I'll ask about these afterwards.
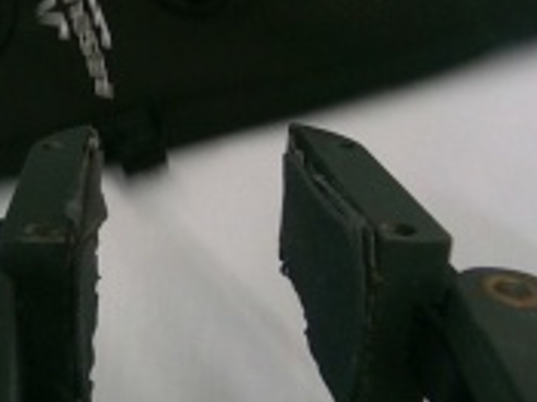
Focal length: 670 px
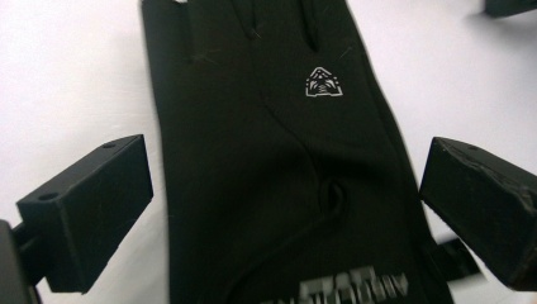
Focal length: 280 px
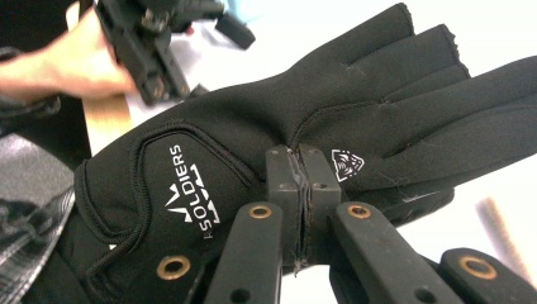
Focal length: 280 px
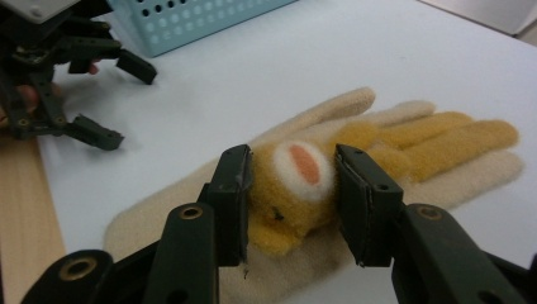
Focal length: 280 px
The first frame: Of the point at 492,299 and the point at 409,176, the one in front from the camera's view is the point at 492,299.
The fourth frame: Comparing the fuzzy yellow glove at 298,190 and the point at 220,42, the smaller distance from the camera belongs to the fuzzy yellow glove at 298,190.
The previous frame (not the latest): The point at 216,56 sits 29 centimetres from the camera.
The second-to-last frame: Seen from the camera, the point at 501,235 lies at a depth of 19 centimetres.
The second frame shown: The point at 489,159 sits 7 centimetres from the camera.
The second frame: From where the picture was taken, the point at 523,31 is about 17 centimetres away.
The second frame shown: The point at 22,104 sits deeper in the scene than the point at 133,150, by 6 centimetres.
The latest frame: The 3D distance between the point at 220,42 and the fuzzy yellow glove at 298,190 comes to 31 centimetres.
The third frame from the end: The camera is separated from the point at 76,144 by 13 centimetres.
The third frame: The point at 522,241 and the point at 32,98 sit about 43 centimetres from each other.
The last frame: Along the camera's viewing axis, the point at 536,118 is 25 centimetres out.
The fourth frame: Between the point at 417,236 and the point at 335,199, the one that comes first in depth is the point at 417,236.
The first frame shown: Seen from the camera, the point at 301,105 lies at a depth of 17 centimetres.
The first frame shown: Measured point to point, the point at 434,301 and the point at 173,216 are 9 centimetres apart.
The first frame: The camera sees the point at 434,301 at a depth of 8 centimetres.
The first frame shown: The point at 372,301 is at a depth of 8 centimetres.
